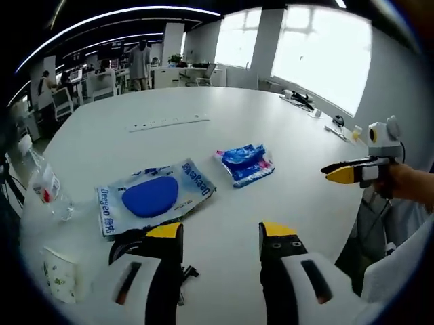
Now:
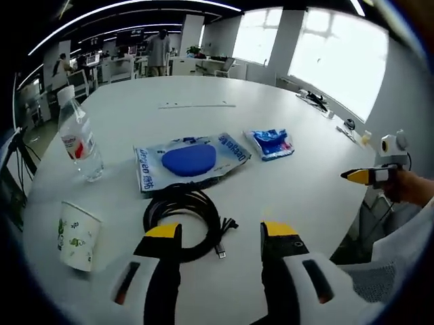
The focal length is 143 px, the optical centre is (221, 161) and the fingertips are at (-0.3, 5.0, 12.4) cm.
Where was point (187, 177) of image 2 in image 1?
[147, 218]
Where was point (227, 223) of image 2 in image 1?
[187, 271]
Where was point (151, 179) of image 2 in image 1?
[112, 221]
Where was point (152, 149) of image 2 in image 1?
[112, 187]
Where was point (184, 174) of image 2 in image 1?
[144, 215]
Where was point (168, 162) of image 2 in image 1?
[128, 201]
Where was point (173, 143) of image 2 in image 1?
[134, 178]
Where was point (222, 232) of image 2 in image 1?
[183, 278]
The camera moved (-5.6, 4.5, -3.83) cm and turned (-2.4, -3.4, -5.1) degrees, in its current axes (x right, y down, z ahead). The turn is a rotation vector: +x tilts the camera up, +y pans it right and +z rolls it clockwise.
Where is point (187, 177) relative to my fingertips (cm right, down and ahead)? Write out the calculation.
Same point in image 1: (147, 218)
Lens distortion: too large to triangulate
Depth by eye: about 24.0 cm
Right of the camera = (x - centre x) * depth / focal length = (187 - 221) * 24.0 / 143 = -5.7 cm
Down from the camera = (y - centre y) * depth / focal length = (177 - 161) * 24.0 / 143 = 2.7 cm
Offset = (right, down, depth) - fingertips = (-5.7, 2.7, 24.0) - (-0.3, 5.0, 12.4) = (-5.4, -2.3, 11.6) cm
Would the fingertips close on that exact spot? no
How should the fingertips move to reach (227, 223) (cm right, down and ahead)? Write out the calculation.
Same point in image 1: (187, 271)
Lens distortion: too large to triangulate
Depth by eye: about 18.6 cm
Right of the camera: about 0.9 cm
Down from the camera: about 8.7 cm
Offset = (right, down, depth) - fingertips = (0.9, 8.7, 18.6) - (-0.3, 5.0, 12.4) = (1.2, 3.7, 6.2) cm
Would the fingertips close on that exact spot? no
